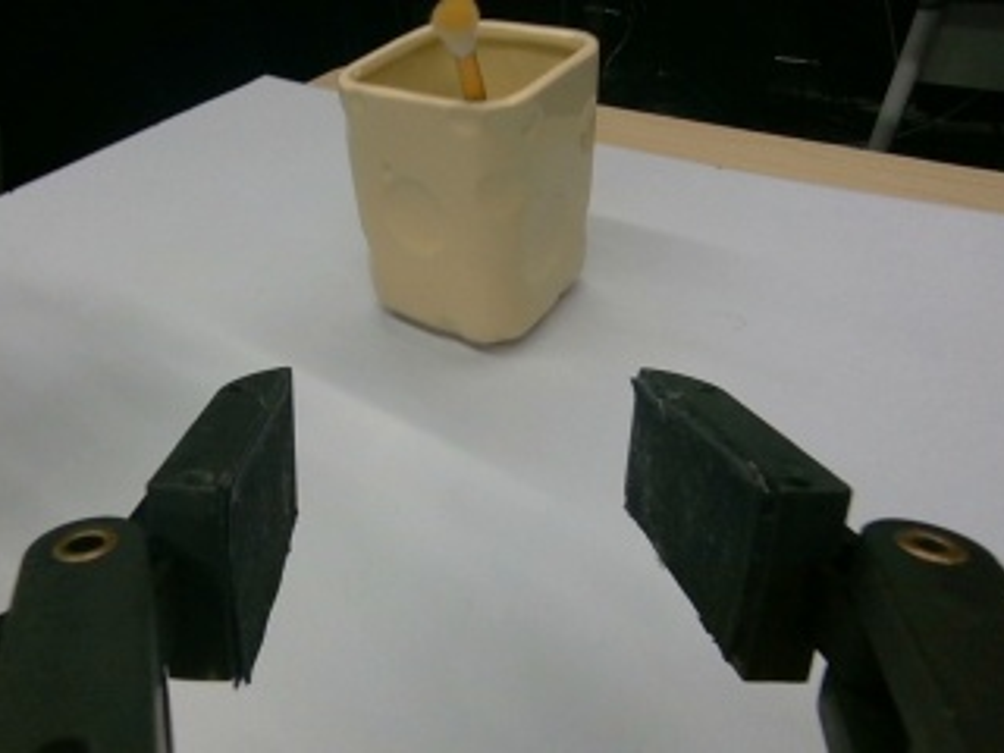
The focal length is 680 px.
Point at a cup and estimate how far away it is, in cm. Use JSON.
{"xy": [469, 167], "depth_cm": 23.7}
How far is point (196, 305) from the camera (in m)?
0.35
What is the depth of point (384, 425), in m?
0.27
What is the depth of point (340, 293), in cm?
34.5
